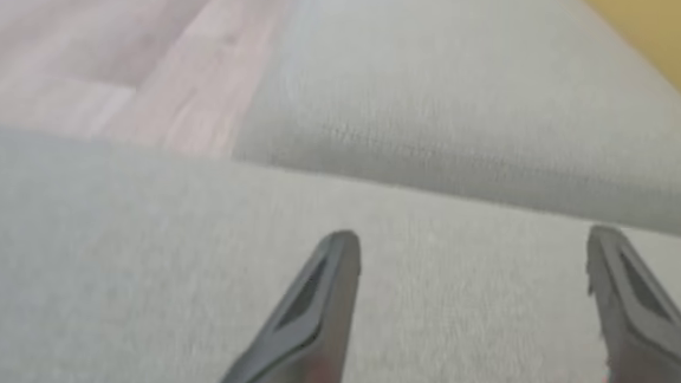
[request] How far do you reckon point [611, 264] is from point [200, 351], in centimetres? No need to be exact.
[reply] Roughly 18 centimetres in a straight line.
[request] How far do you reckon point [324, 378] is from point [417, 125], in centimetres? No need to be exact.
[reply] Roughly 44 centimetres in a straight line.
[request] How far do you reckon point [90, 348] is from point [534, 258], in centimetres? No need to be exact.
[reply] Roughly 22 centimetres in a straight line.
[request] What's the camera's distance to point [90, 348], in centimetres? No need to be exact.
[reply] The depth is 23 centimetres.
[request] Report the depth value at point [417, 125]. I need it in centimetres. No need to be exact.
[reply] It's roughly 51 centimetres from the lens.
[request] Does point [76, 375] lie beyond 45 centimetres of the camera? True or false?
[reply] false
